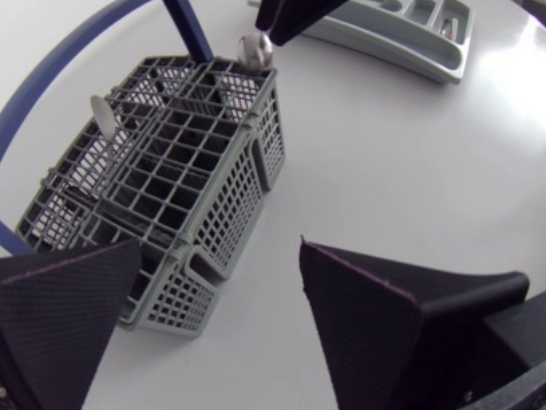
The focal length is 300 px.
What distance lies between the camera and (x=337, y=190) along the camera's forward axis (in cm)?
30.7

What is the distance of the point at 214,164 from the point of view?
0.20 meters

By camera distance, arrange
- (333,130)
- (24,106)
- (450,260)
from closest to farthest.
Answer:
(24,106) → (450,260) → (333,130)

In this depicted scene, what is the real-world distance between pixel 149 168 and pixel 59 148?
0.32 meters

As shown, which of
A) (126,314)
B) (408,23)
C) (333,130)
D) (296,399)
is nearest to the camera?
(126,314)

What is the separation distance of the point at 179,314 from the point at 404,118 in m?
0.32

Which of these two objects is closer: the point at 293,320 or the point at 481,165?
the point at 293,320

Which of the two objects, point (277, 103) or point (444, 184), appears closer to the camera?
point (277, 103)

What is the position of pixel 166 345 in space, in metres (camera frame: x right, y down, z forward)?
(-0.094, 0.134, 0.250)

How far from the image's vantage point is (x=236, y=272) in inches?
10.97

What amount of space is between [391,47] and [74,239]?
16.43 inches

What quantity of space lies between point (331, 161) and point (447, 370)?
29.1 cm

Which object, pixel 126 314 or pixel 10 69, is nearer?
pixel 126 314

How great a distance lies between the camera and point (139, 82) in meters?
0.24

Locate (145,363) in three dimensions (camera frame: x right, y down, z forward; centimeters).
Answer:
(-11.4, 15.5, 24.2)

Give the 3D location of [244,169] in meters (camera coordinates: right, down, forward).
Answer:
(-0.023, -0.028, 0.237)

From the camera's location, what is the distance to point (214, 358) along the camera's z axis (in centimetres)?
24.3

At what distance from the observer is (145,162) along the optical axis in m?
0.20

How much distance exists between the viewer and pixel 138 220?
17.9cm

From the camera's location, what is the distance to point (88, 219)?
177 millimetres

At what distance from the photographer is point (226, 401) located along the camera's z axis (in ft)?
0.73

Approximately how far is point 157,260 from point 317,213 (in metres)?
0.17

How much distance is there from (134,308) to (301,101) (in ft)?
1.03
